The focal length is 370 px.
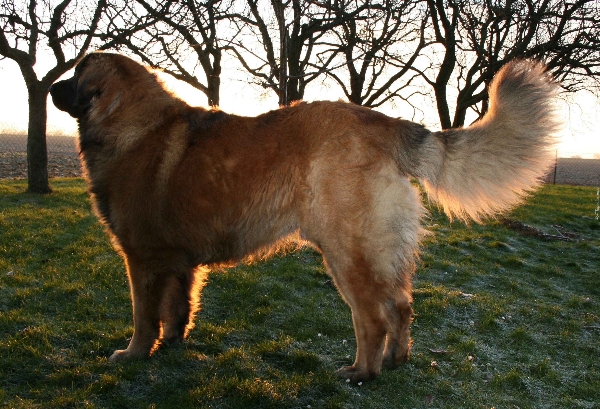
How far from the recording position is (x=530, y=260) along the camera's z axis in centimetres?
503

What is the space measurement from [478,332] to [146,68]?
3.36 metres

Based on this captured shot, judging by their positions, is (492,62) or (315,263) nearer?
(315,263)

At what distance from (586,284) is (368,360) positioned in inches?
136

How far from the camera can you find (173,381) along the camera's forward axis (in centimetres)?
222

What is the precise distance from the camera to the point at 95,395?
204 cm

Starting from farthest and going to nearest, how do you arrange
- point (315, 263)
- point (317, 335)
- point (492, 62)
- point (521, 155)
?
1. point (492, 62)
2. point (315, 263)
3. point (317, 335)
4. point (521, 155)

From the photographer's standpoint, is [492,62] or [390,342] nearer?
[390,342]

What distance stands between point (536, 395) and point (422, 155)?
5.39 ft

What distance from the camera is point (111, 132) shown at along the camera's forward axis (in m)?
2.50

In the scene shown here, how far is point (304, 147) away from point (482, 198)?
1.12 m

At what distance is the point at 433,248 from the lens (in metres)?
5.43

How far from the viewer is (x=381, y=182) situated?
212 centimetres

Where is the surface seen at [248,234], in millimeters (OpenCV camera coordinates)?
(-326, 195, 2338)

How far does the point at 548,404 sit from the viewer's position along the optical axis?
85.9 inches

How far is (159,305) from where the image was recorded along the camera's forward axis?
2443 mm

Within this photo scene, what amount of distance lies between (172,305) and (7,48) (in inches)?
275

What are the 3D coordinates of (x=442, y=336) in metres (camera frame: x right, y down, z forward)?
(1.15, 1.07, 2.96)

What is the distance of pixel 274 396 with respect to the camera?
6.90ft

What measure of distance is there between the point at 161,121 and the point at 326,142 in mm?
1176

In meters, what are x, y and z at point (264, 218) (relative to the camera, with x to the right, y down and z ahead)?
(-0.22, 0.09, 2.28)

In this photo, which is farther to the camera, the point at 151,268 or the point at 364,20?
the point at 364,20

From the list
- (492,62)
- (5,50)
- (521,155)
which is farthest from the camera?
(492,62)
